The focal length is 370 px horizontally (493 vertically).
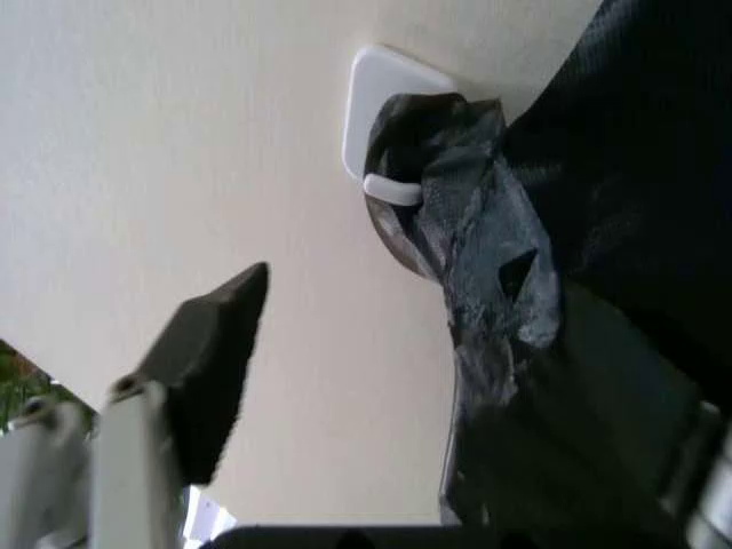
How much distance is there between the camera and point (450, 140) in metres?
0.135

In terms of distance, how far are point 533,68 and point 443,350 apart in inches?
5.04

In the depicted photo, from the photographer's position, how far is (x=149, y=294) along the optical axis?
367 millimetres

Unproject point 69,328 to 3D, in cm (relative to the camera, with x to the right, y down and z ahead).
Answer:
(-41.1, 5.4, 51.7)

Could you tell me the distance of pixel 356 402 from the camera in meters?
0.293

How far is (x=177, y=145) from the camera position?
0.826 ft

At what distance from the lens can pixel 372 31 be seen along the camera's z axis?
0.159 metres

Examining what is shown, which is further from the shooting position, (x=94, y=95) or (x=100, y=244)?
(x=100, y=244)

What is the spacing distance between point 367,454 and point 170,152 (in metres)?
0.237

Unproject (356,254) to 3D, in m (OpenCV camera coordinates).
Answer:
(-0.004, -0.010, 0.222)

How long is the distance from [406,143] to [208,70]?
5.37 inches

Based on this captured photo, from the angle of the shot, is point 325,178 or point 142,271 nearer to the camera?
point 325,178

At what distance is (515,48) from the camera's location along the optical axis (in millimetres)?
140

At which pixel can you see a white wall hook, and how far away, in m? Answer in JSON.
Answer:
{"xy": [364, 101], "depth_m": 0.171}

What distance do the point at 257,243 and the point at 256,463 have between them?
0.262 metres

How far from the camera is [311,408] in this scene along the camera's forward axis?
32.6 cm

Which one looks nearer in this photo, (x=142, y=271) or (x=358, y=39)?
(x=358, y=39)

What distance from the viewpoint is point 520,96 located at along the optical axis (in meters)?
0.145
